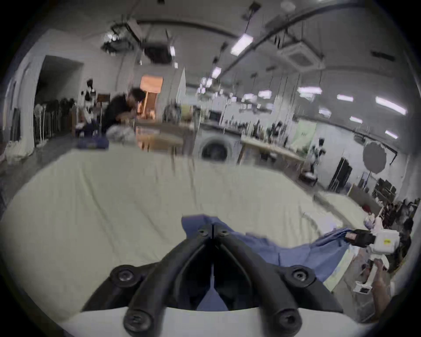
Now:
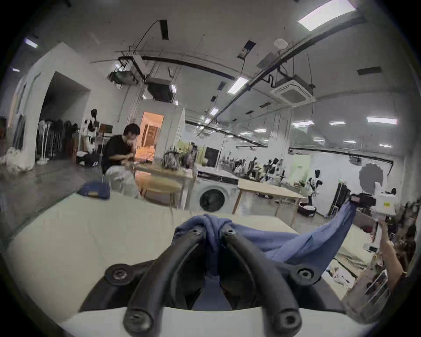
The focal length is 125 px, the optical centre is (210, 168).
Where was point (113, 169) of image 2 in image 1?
[113, 128]
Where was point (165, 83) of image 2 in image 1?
[162, 45]
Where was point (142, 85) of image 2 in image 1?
[138, 50]
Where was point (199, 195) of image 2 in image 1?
[201, 147]
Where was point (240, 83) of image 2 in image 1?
[244, 43]
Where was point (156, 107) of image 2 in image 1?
[154, 70]
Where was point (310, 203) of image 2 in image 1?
[312, 172]
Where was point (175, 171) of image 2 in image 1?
[176, 124]
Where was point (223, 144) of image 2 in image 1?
[226, 108]
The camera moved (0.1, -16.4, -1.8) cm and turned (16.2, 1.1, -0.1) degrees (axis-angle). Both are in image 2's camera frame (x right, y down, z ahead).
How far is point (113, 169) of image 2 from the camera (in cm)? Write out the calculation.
Match in image 1: (113, 128)
Lens distortion: too large to triangulate
Depth by eye ≈ 133.0 cm
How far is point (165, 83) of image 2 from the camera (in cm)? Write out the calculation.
Match in image 1: (162, 45)
Lens distortion: too large to triangulate
Depth by eye ≈ 407.1 cm
